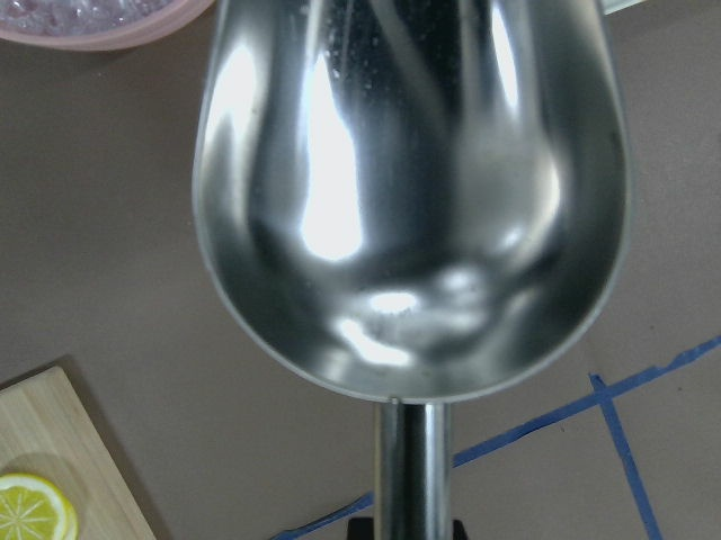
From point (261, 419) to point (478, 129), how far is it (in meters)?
0.309

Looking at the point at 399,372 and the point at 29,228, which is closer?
the point at 399,372

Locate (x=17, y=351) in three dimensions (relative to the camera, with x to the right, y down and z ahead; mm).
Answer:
(-228, 55, 344)

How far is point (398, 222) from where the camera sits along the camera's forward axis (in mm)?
101

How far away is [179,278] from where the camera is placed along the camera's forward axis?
34.8cm

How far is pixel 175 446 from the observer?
0.362m

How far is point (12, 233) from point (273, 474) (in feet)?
0.777

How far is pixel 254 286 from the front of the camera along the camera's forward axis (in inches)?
4.02

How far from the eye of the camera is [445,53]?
0.339ft

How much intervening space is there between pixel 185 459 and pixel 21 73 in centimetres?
27.3

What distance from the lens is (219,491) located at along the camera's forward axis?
14.53 inches

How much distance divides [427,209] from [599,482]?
1.255 ft

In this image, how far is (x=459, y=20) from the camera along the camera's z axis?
10.3cm

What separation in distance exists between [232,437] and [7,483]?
0.138 meters

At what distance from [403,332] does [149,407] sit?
313 millimetres

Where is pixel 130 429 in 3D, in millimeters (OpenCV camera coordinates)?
(-159, 111, 358)

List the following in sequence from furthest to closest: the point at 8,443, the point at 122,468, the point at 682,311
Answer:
the point at 682,311 → the point at 122,468 → the point at 8,443

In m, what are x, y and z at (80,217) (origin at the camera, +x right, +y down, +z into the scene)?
(-0.182, -0.033, 0.337)

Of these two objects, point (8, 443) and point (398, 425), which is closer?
point (398, 425)

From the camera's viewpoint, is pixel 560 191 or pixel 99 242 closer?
pixel 560 191

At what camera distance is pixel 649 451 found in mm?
397

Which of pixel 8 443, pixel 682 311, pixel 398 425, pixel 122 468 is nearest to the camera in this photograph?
pixel 398 425

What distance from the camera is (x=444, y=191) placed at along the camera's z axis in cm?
10.1
